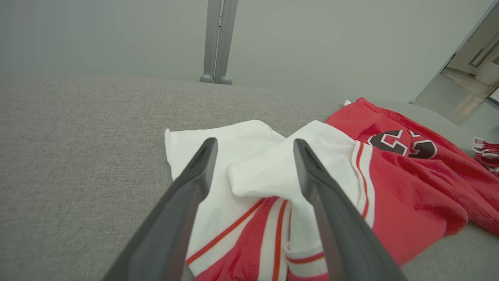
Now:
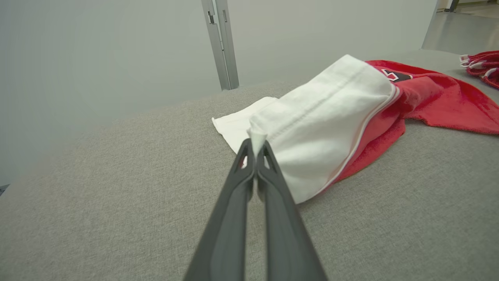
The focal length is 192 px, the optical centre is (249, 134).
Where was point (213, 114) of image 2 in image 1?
[172, 119]
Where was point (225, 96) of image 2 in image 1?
[202, 93]
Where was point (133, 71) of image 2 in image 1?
[95, 12]
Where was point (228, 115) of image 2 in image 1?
[193, 131]
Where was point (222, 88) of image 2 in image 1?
[205, 72]
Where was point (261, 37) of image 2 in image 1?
[268, 30]
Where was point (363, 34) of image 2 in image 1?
[370, 67]
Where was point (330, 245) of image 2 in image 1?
out of view
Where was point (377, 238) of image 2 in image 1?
out of view
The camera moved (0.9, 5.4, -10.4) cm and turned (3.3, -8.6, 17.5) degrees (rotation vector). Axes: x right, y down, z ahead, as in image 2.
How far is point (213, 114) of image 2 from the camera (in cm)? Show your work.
In image 1: (172, 119)
Lens distortion: small
Corrected for the turn = (172, 119) rotated by (-3.3, 8.6, -17.5) degrees = (204, 149)
Parallax in y = 149 - 114 = 35 px
Pixels from centre = 149 - 134 = 15 px
Depth = (focal length · move down - pixels from centre · move ahead) / parallax = (192 · 5.4 - 15 · (-10.4)) / 35 = (1036.8 - (-156)) / 35 = 1192.8 / 35 = 34.1 cm
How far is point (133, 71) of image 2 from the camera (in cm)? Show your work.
In image 1: (95, 12)
Lens distortion: too large to triangulate
Depth by eye ≈ 62.6 cm
